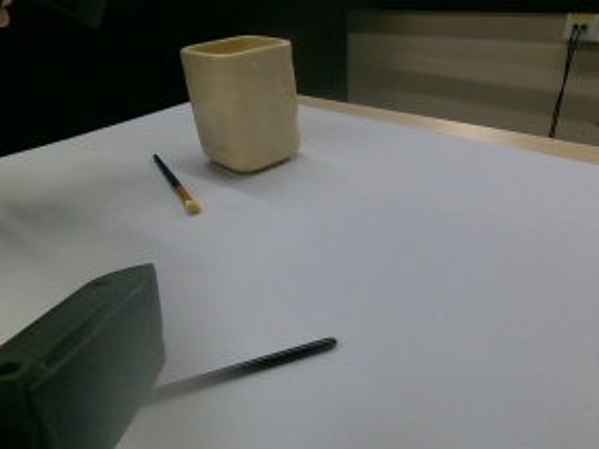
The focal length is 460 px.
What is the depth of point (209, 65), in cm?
38.4
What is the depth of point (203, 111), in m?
0.421
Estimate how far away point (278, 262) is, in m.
0.311
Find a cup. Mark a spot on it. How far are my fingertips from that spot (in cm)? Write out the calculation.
Where the fingertips would meet: at (375, 276), depth ≈ 11.2 cm
Cup: at (236, 67), depth ≈ 38.3 cm
Ahead = object depth − fingertip depth = 38.3 − 11.2 = 27.1 cm
Right of the fingertips ≈ -9.6 cm
Down from the fingertips ≈ -16.0 cm
Distance = √(ahead² + right² + down²) = √(27.1² + (-9.6)² + (-16.0)²) = 32.9 cm
